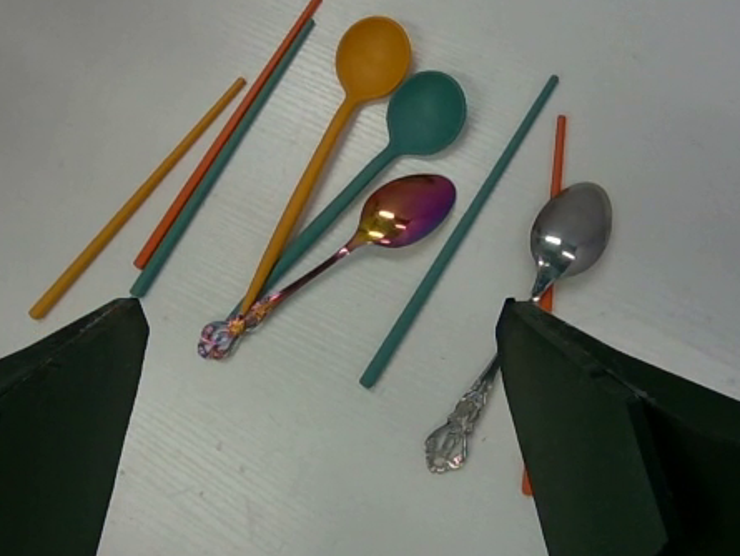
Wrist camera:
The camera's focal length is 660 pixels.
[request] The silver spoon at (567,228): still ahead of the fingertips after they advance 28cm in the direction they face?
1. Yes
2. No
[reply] 2
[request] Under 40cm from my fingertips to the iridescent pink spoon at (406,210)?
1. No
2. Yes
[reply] 2
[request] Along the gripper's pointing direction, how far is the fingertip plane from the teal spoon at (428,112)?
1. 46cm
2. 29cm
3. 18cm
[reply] 3
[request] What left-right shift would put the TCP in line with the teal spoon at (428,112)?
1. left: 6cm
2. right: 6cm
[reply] 2
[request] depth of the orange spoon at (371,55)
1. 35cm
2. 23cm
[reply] 1
